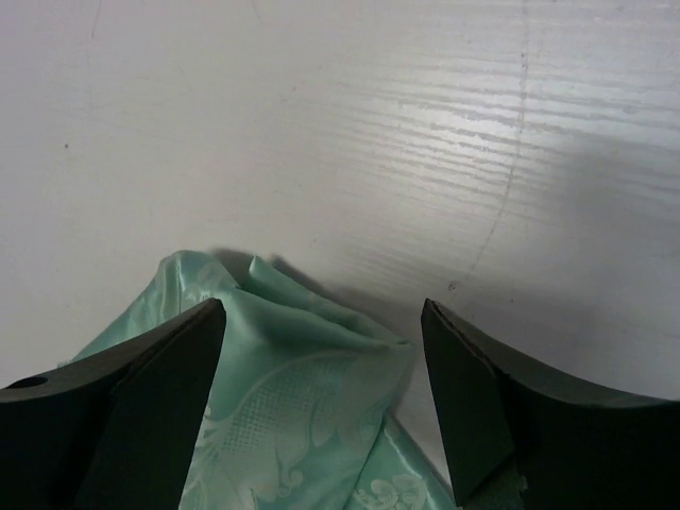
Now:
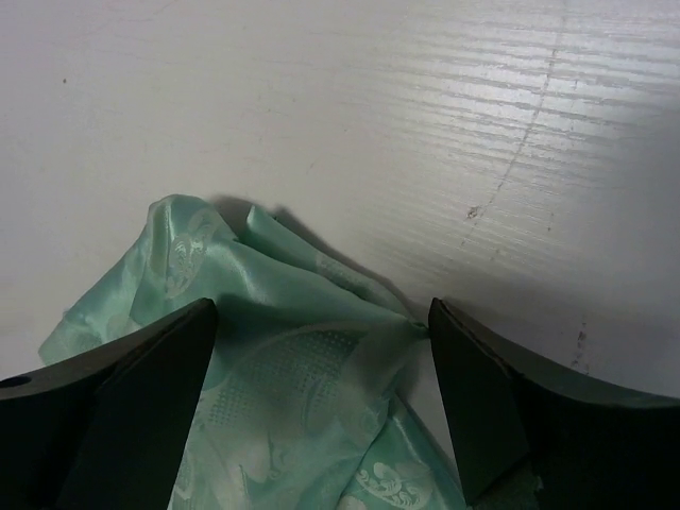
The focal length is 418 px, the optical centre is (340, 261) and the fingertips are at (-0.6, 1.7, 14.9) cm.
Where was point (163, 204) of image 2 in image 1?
[173, 259]
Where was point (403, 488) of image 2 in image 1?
[399, 499]
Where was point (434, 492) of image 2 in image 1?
[426, 498]
